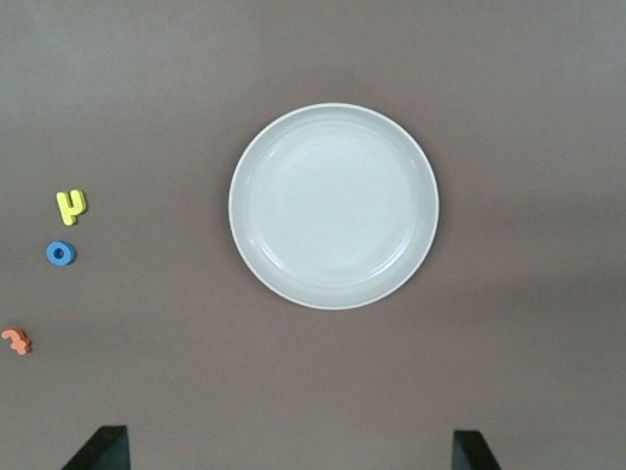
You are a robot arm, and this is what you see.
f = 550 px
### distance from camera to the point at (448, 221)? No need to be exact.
It's 0.54 m away.

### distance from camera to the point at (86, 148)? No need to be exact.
It's 0.55 m away.

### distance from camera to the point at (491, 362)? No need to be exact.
It's 0.57 m away.

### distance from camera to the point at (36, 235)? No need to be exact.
It's 0.57 m away.

